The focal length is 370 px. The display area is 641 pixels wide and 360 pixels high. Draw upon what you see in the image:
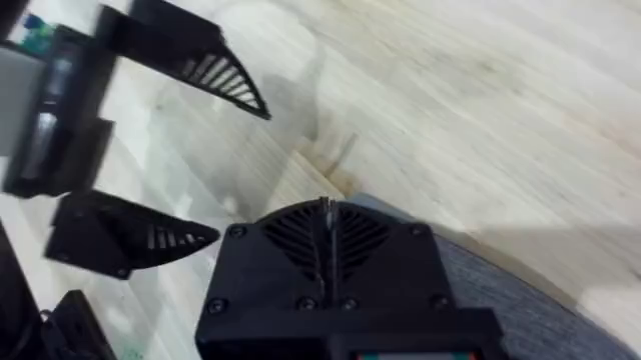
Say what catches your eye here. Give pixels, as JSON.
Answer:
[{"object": "grey fabric", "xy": [531, 291]}]

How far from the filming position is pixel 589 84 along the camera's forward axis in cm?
24.9

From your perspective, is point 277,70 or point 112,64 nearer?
point 112,64

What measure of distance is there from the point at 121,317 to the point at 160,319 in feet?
0.18

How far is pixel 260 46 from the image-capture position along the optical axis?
37.1 cm

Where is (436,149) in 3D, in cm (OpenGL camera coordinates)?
(8.6, 2.0, -28.3)

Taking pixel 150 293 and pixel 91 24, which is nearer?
pixel 150 293

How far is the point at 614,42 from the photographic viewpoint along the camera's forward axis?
0.25 m

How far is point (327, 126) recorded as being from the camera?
0.33m

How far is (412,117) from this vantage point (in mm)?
295

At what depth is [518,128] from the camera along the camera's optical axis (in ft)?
0.86

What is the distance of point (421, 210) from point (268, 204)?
137mm

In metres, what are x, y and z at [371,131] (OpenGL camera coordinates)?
(0.039, 0.036, -0.308)

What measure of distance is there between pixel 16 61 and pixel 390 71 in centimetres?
24.7

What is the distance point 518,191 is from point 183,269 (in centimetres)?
30.7

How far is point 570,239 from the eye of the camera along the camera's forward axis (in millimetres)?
239

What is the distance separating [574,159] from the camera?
245mm

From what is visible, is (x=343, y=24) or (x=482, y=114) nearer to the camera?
(x=482, y=114)
